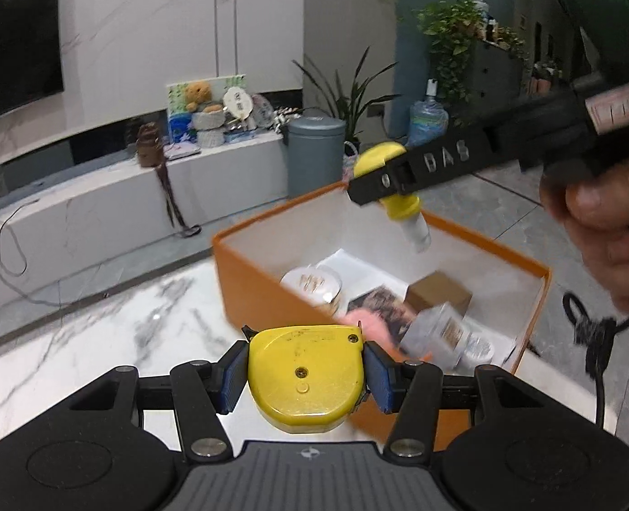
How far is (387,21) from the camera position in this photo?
5.901 feet

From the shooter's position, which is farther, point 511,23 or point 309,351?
point 511,23

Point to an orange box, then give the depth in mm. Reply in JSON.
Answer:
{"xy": [262, 282], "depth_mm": 278}

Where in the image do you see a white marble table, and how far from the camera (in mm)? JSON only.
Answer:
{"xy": [80, 342], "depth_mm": 328}

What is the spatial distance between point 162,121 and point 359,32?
1277 mm

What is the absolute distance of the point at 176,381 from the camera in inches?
3.33

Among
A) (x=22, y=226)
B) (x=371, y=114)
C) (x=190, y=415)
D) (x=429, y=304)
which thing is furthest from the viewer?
(x=371, y=114)

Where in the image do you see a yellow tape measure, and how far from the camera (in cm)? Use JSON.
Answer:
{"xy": [305, 376], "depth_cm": 12.3}

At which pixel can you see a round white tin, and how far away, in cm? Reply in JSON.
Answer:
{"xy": [313, 282], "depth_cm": 38.7}

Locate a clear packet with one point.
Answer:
(444, 333)

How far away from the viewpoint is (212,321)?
37.3cm

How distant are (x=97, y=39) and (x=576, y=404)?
1.701 meters

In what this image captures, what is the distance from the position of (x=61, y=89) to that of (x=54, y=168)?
0.391 meters

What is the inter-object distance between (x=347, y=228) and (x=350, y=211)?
0.027 metres

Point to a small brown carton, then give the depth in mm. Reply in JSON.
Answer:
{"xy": [439, 292], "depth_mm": 353}

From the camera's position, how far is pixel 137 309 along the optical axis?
38.4cm

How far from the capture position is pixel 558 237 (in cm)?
140.9

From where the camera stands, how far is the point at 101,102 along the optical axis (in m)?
1.099

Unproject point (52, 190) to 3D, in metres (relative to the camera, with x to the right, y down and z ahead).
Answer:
(-1.074, -0.280, 1.064)

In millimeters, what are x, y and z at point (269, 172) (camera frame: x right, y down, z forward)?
(-203, -378, 1497)

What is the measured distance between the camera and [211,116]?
1287 mm

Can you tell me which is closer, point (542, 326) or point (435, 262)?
point (435, 262)

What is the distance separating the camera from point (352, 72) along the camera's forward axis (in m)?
1.793
